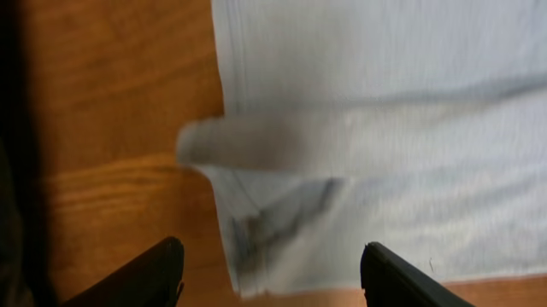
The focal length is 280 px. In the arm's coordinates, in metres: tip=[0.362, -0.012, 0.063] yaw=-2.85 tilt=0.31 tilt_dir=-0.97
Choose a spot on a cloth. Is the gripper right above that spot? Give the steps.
Cloth: at (374, 144)
Spot straight below the gripper: (284, 192)
Error right in the image ≈ 0.050 m
Error up in the image ≈ 0.030 m
Image right, in the arm's axes = (cos(yaw), sin(yaw)) = (cos(-2.85), sin(-2.85)) = (-0.958, -0.287)
Image up, in the arm's axes = (-sin(yaw), cos(yaw)) = (0.287, -0.958)
Move = error right × image right + error up × image up = 0.050 × (-0.958, -0.287) + 0.030 × (0.287, -0.958) = (-0.039, -0.043) m
Target = tip + move = (0.362, -0.012) + (-0.039, -0.043) = (0.323, -0.055) m
Distance to move = √((-0.039)² + (-0.043)²) = 0.058 m
Lined up (within 0.02 m)? 0.058 ≥ 0.02, so no
